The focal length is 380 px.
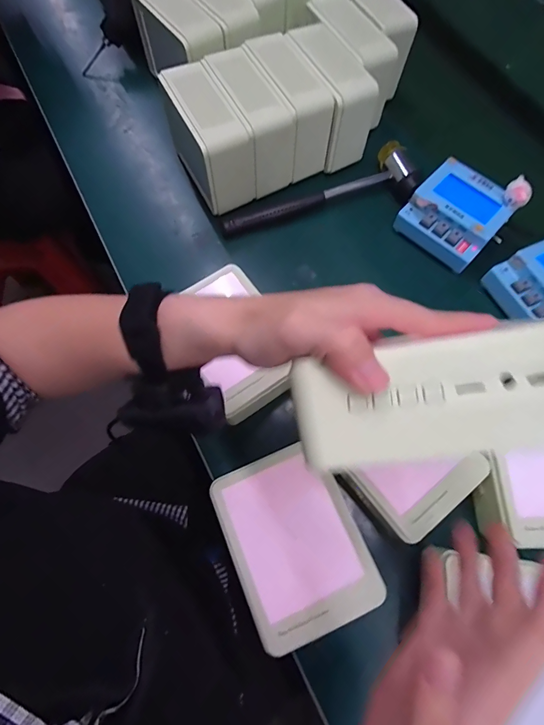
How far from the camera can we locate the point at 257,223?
472mm

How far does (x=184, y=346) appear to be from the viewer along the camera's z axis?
224 millimetres

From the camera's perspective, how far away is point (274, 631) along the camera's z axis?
0.941 ft

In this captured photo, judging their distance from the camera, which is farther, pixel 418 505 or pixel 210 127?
pixel 210 127

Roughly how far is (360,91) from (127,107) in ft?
1.172

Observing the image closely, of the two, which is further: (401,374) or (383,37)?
(383,37)

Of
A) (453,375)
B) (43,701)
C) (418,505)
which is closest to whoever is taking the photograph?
(453,375)

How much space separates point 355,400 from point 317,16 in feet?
1.792

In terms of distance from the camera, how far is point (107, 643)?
17.17 inches

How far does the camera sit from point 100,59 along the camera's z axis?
23.03 inches

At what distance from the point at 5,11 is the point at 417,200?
79.6 cm

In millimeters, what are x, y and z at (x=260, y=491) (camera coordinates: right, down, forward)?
(-12, 134, 390)

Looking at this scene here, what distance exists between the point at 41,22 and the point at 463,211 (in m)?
0.754

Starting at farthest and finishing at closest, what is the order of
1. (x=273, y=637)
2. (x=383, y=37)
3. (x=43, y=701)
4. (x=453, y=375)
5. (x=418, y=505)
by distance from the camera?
(x=383, y=37)
(x=43, y=701)
(x=418, y=505)
(x=273, y=637)
(x=453, y=375)

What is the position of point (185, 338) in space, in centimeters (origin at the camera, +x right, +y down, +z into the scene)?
(-5.1, -1.4, 22.2)

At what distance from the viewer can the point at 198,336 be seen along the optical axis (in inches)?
8.55

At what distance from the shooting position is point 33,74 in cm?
62.2

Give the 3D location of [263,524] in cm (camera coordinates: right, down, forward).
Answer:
(-0.9, 15.7, 36.3)

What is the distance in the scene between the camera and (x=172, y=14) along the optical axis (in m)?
0.518

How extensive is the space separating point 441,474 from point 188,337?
247 millimetres

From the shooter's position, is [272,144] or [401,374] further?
[272,144]

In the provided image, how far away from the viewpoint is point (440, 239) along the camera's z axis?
0.440m

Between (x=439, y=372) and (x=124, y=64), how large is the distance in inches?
28.23
